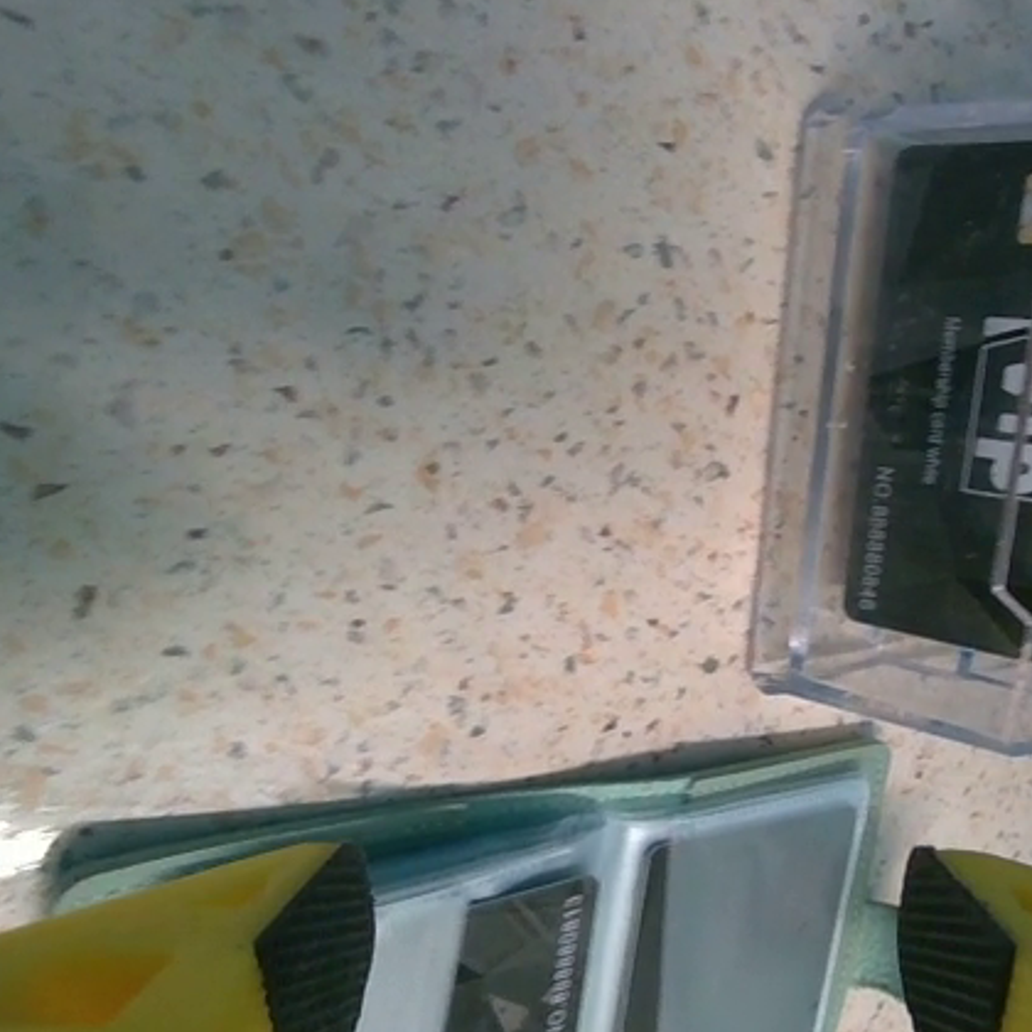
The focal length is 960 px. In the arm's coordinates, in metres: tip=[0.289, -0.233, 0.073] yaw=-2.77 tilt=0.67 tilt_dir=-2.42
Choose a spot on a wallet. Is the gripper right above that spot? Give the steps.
Wallet: pixel (475, 804)
Where the gripper would land: (386, 687)
Gap right in the image ≈ 0.012 m
Gap up in the image ≈ -0.023 m
Image right, in the arm's axes = (cos(yaw), sin(yaw)) = (cos(-2.77), sin(-2.77)) = (-0.932, -0.363)
Image up, in the arm's axes = (-sin(yaw), cos(yaw)) = (0.363, -0.932)
Move = gap right * image right + gap up * image up = 0.012 * (-0.932, -0.363) + (-0.023) * (0.363, -0.932) = (-0.020, 0.017) m
New position = tip + move = (0.289, -0.233) + (-0.020, 0.017) = (0.269, -0.216) m
Distance to move = sqrt((-0.020)^2 + 0.017^2) = 0.026 m
Lined up (within 0.02 m)? 0.026 >= 0.02, so no
